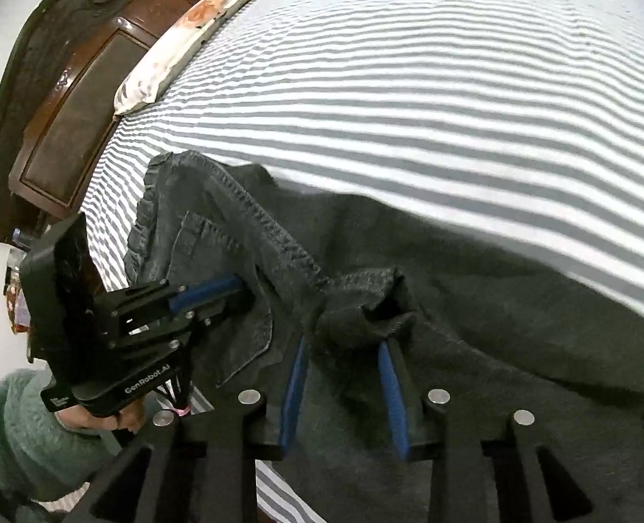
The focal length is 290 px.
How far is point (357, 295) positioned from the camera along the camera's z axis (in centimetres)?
14.2

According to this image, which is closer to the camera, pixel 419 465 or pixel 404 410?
pixel 404 410

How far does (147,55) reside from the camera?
1.801 feet

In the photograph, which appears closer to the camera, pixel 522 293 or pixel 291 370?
pixel 291 370

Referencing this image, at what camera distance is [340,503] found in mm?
122

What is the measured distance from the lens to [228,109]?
1.064 feet

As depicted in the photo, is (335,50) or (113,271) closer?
(335,50)

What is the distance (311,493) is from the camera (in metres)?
0.134

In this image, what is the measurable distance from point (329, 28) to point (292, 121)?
0.598 feet

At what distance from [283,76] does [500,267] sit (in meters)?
0.307

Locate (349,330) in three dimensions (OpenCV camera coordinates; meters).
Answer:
(0.013, 0.032, 0.133)

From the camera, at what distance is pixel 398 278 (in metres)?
0.141

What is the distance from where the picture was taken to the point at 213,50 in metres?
0.500

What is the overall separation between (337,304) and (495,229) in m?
0.095

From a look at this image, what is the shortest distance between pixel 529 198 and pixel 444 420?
0.437ft

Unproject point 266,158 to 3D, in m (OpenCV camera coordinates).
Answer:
(-0.051, -0.093, 0.246)

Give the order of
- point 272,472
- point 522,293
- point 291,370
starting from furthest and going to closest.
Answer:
point 272,472 > point 522,293 > point 291,370

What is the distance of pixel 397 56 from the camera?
214 millimetres

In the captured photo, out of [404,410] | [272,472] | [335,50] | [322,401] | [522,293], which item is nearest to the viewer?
[404,410]

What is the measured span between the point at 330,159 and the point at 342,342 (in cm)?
13.6

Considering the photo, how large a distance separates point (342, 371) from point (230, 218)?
0.419ft

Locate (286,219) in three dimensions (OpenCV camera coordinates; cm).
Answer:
(-2.4, -2.8, 19.3)

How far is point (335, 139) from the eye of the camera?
0.212m
